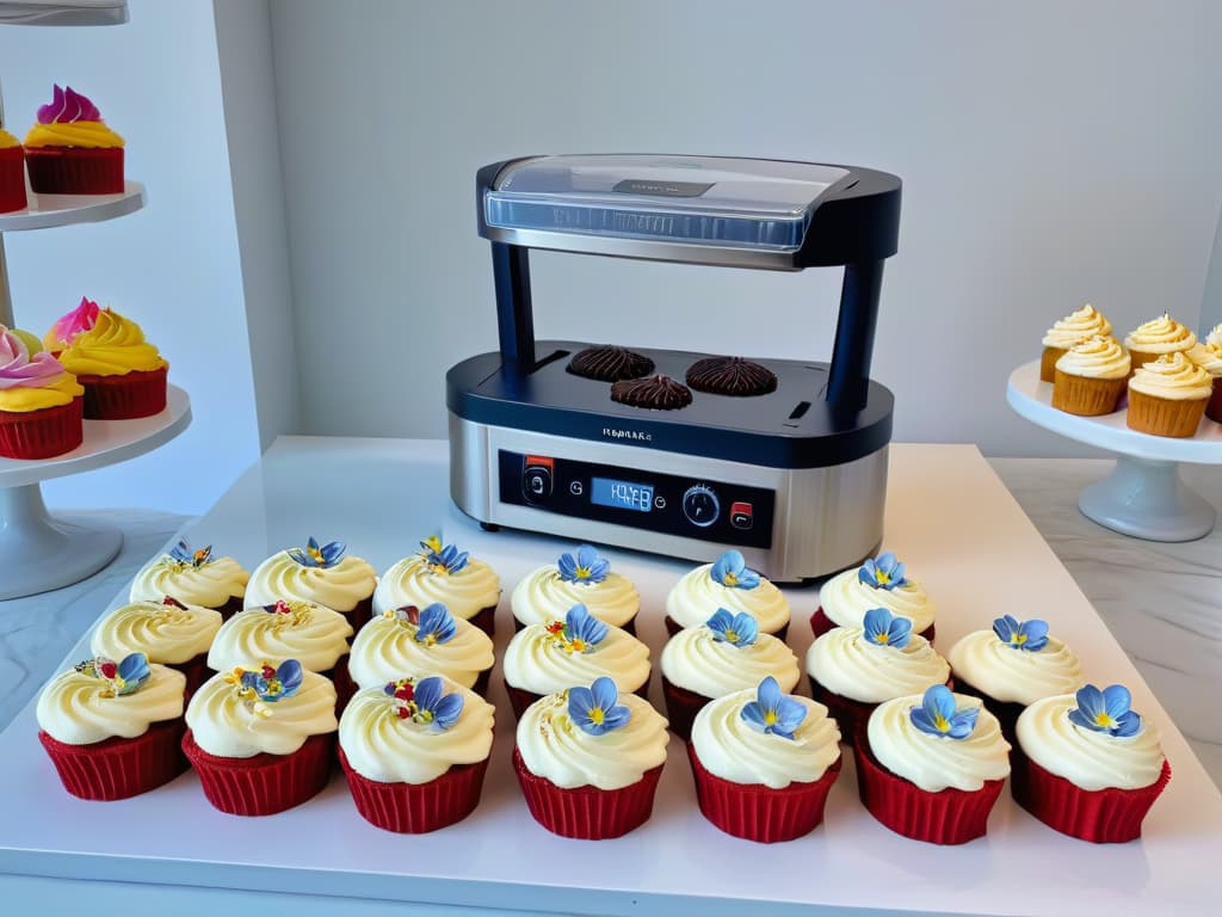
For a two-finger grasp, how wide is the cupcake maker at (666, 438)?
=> ~0.233 meters.
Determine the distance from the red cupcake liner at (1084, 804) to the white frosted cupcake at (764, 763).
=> ~0.144 meters.
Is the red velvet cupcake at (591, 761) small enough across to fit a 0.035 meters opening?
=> No.
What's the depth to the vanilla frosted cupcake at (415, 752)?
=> ~0.823 meters.
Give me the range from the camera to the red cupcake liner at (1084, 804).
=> ~0.824 meters.
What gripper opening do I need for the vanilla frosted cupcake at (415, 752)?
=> ~0.070 meters.
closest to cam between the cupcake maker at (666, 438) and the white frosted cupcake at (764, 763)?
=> The white frosted cupcake.
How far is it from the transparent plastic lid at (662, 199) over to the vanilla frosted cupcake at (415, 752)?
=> ~0.350 meters.
